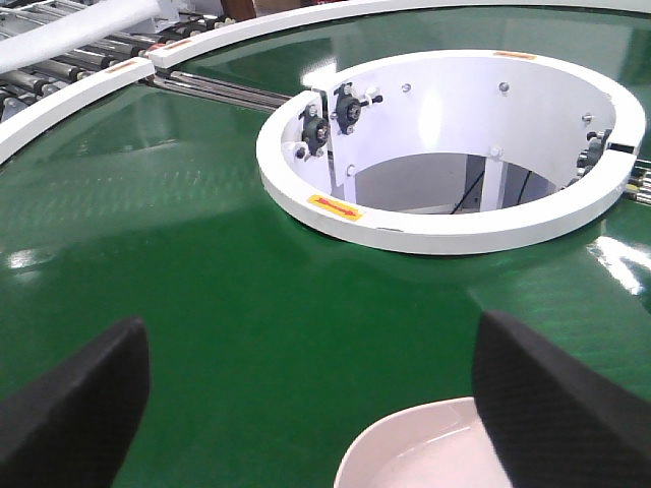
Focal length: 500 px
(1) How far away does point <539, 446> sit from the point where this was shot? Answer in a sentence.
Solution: Point <539, 446> appears at a camera distance of 9.3 centimetres.
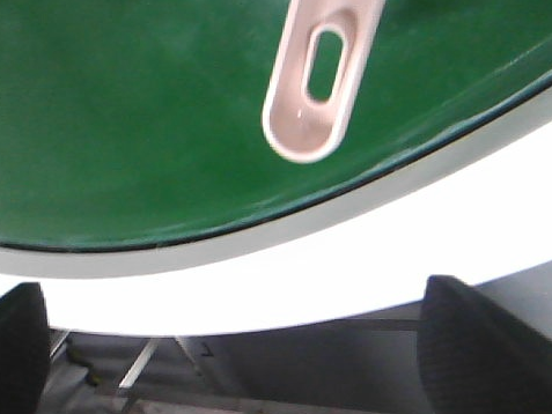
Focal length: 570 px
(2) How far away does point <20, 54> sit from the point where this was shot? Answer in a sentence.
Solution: Point <20, 54> appears at a camera distance of 38.5 centimetres.
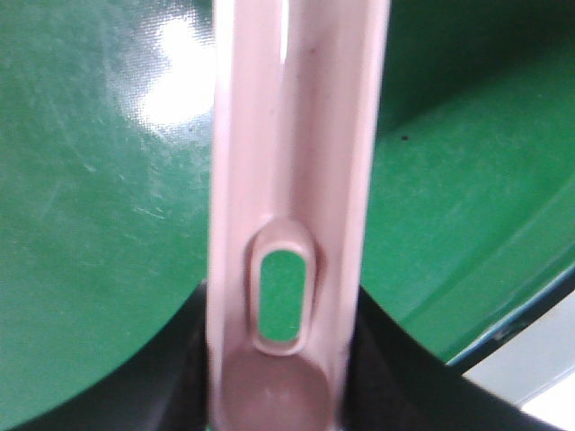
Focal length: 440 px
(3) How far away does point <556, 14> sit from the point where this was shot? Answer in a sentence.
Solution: Point <556, 14> appears at a camera distance of 14.8 centimetres.
